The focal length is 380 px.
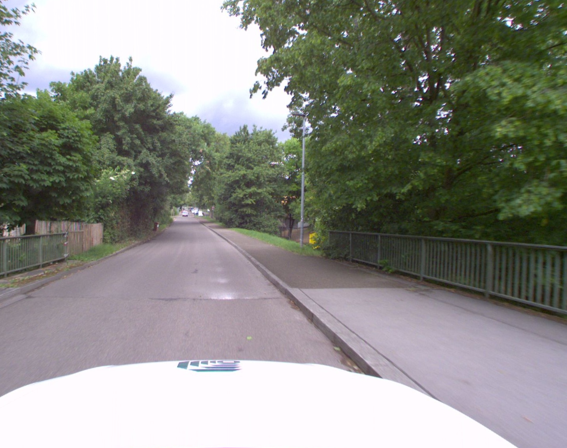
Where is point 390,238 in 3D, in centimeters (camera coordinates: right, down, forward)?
(260, 37, 1079)

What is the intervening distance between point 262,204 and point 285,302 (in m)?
39.3

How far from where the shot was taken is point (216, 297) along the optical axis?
7.49m

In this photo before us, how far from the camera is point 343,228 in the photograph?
14.7 meters

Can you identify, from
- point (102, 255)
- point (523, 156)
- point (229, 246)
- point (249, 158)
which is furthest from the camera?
point (249, 158)

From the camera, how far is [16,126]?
892 centimetres

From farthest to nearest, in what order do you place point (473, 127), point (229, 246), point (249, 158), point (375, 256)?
point (249, 158) > point (229, 246) > point (375, 256) > point (473, 127)

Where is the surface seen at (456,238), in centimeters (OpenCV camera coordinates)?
(315, 26, 824)

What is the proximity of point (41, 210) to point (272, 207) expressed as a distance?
36.5m

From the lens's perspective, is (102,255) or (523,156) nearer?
(523,156)

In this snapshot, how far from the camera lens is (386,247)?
11154 mm

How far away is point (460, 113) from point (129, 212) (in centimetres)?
1883

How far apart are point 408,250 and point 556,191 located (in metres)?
4.13

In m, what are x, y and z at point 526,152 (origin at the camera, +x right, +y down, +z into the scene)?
(3.47, -1.06, 6.58)

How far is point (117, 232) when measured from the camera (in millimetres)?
18967

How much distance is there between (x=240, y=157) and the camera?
44.7m

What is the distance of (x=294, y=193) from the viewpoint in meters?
54.0

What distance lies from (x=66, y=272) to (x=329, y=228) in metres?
9.76

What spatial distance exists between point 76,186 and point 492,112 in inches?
451

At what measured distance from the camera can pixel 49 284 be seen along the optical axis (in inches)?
328

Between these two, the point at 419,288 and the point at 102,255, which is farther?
the point at 102,255

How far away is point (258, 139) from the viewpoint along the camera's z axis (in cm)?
4536

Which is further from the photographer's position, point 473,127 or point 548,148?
point 473,127
